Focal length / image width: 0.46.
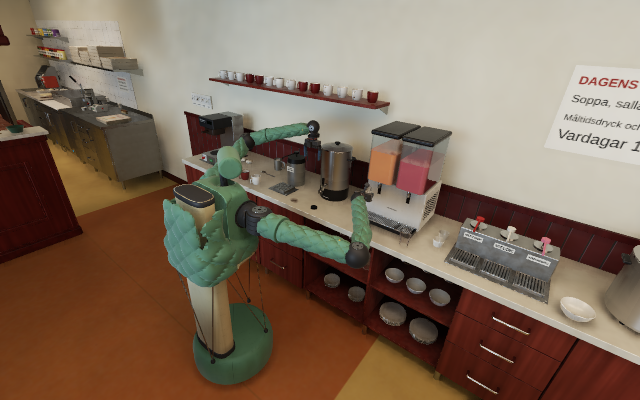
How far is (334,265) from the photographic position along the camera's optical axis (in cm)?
226.3

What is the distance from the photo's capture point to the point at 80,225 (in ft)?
11.39

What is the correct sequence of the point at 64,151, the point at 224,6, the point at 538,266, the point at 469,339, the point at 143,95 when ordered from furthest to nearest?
the point at 64,151 → the point at 143,95 → the point at 224,6 → the point at 469,339 → the point at 538,266

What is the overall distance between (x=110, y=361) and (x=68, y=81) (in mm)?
6188

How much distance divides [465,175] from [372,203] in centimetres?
63.2

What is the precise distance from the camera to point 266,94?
2.84 meters

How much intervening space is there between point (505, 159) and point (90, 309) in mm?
3219

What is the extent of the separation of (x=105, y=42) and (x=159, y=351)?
4511mm

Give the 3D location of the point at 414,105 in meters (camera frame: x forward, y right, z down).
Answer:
(2.045, 0.636, -0.636)

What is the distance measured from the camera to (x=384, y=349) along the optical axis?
7.307ft

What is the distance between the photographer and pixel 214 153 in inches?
115.62

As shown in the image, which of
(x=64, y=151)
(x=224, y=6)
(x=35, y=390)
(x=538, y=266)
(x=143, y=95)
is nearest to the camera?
(x=538, y=266)

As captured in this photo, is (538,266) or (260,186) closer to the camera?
(538,266)

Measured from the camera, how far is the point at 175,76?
363.9cm

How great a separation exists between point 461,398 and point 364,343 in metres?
0.69

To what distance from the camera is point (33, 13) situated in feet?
18.98

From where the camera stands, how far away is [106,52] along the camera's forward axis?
3.99m

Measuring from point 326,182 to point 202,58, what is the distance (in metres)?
2.11

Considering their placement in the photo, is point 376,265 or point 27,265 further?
point 27,265

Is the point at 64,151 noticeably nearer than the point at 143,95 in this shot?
No

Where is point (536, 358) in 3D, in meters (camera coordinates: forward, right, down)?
(1.520, 1.083, 0.793)

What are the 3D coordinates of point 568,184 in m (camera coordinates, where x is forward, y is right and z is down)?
(1.685, 1.378, -0.086)

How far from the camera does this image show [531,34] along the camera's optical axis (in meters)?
1.56
